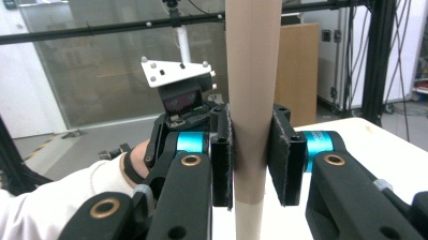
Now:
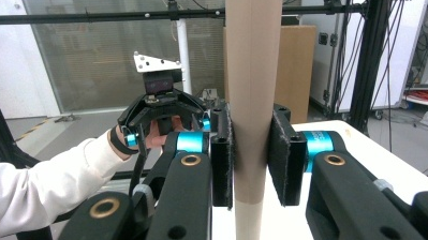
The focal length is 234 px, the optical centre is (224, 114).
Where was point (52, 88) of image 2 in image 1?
[57, 105]
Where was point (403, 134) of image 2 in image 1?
[417, 126]
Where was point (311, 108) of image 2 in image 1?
[319, 107]
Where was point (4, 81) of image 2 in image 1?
[11, 101]
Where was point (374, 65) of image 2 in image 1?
[384, 59]
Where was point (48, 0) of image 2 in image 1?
[49, 18]
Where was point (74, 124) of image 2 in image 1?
[81, 139]
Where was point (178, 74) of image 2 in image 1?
moved
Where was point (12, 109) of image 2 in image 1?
[19, 128]
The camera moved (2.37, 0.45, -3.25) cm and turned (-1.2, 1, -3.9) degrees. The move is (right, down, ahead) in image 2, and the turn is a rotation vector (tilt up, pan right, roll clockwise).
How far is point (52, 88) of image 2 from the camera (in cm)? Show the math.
Same point in image 1: (57, 105)
Lens distortion: small
With the camera's turn undone = (57, 105) rotated by (1.2, -1, 3.9) degrees = (52, 88)
Disparity in x = 52 - 52 = 0 px, too small to triangulate
Depth: about 248.8 cm
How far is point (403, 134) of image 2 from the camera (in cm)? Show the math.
Same point in image 1: (417, 126)
Lens distortion: small
With the camera's turn undone = (417, 126) rotated by (1.2, -1, 3.9) degrees = (409, 134)
Disparity in x = 409 - 403 = 6 px, too small to triangulate
Depth: about 202.5 cm
